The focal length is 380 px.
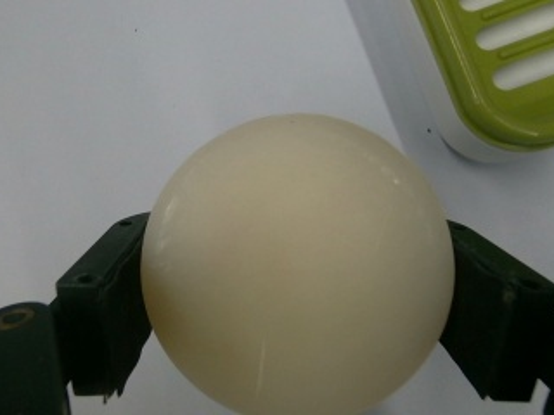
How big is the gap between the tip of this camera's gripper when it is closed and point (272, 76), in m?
0.082

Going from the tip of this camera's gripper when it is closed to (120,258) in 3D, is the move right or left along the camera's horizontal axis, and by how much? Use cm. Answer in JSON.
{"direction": "left", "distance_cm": 3.1}

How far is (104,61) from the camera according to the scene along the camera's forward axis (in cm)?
17.0

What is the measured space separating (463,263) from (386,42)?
11.7cm

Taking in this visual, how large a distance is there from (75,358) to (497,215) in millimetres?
154

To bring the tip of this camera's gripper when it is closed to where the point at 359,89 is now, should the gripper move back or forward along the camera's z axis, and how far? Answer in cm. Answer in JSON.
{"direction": "forward", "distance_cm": 5.0}

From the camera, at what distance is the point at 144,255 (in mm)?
75

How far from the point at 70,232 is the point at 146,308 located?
109 millimetres

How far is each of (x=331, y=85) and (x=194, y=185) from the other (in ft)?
0.361

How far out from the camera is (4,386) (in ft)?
0.154

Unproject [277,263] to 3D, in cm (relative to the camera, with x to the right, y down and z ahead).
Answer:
(0.0, 1.0, 7.0)

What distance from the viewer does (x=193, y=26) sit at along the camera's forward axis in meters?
0.169

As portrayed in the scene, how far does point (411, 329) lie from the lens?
74mm

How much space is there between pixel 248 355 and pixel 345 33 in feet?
0.472

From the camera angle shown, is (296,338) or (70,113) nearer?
(296,338)

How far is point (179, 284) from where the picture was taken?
0.072 meters

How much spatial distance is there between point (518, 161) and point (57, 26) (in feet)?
0.701

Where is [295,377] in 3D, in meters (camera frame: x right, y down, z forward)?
(0.003, 0.033, 0.072)

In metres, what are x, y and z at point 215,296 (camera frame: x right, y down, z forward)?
(-0.012, 0.017, 0.071)

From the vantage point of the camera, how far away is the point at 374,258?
6.9 centimetres

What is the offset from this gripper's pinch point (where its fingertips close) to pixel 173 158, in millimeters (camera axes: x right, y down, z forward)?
(-46, -28, 51)

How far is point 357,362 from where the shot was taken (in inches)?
2.87

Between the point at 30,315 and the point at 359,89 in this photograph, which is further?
the point at 359,89

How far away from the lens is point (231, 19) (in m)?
0.168

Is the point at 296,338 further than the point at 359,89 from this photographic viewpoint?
No
